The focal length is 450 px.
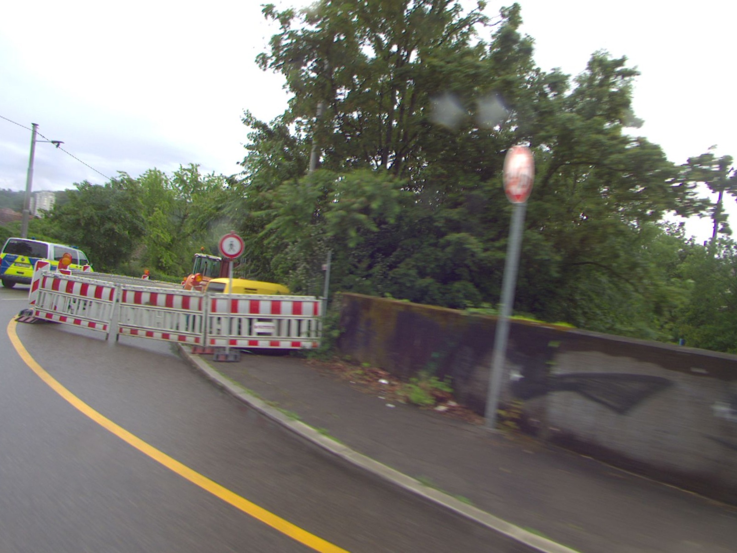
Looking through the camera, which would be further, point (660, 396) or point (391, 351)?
point (391, 351)

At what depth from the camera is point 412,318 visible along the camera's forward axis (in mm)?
6744

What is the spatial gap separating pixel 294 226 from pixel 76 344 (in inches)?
175

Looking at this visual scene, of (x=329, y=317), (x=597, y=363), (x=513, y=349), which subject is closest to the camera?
(x=597, y=363)

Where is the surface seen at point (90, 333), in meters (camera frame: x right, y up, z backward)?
(-5.74, -1.14, -9.47)

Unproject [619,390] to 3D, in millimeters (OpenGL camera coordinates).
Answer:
(2439, -1061, -4339)

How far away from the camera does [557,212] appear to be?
9.81m

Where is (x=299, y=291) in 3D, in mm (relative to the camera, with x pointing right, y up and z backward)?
(-1682, -365, -11067)

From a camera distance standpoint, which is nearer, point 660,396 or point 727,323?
point 660,396

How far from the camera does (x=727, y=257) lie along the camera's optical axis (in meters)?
42.7

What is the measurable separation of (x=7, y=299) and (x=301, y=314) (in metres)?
11.1

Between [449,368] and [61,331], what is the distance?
26.8 ft

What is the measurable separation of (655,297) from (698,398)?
18.4 ft

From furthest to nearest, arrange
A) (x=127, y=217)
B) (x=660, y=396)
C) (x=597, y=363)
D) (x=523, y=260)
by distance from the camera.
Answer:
(x=127, y=217), (x=523, y=260), (x=597, y=363), (x=660, y=396)

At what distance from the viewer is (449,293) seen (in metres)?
10.0

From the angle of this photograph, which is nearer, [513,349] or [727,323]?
[513,349]

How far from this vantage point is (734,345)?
1677 inches

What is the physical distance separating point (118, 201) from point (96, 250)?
4140 millimetres

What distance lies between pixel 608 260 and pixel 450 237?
3.76 meters

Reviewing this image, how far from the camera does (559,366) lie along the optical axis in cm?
478

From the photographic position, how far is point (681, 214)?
9.87 meters

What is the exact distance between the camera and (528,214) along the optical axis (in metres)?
9.51

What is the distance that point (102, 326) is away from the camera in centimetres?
923
